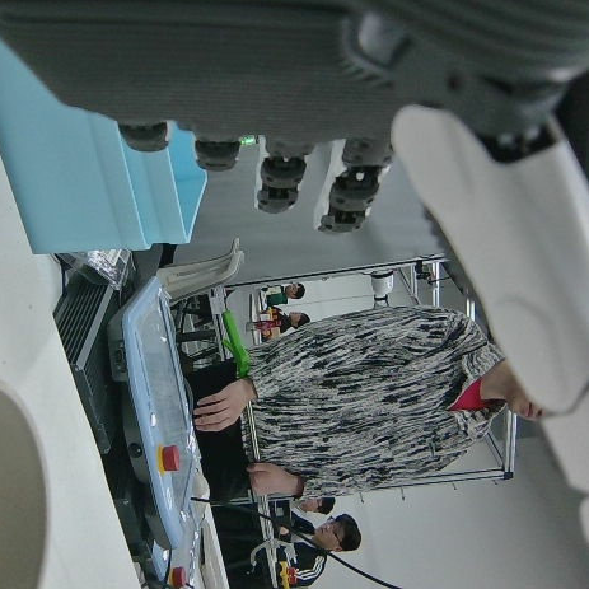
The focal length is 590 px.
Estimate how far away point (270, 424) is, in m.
1.515
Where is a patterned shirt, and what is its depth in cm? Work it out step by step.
Pixel: (356, 391)
Opposite edges: (255, 420), (473, 381)
Size in pixels = sqrt((473 - 255)^2 + (420 - 381)^2) = 221 px
True size ≈ 56.8 cm
Depth = focal length * true size / size in pixels = 590 * 56.8 / 221 = 151.6 cm
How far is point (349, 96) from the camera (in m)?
0.085
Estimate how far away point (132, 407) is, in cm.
64.1
